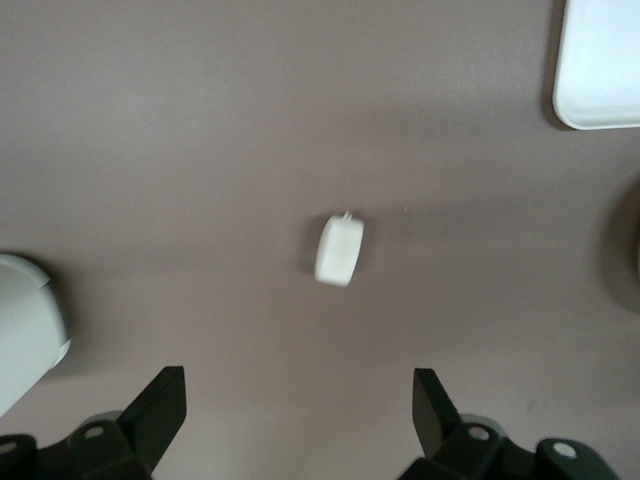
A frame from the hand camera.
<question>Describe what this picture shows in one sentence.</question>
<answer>A view over a plain greyish-brown surface shows a small white object near the middle, parts of other pale objects at the left and right edges, and two black gripper fingers at the bottom.</answer>
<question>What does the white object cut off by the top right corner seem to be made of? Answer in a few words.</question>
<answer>Probably smooth white plastic</answer>
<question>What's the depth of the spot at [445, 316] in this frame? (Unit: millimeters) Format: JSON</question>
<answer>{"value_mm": 441}</answer>
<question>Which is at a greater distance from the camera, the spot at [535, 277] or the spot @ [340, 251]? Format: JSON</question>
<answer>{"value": "spot at [535, 277]"}</answer>
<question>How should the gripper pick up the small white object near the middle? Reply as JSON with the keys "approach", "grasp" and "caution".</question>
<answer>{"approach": "Come down from directly above with the fingers open", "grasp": "Turn to line up with its slight tilt and close on its two long sides", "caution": "Squeeze gently and avoid pressing on the little tip at its top end"}</answer>
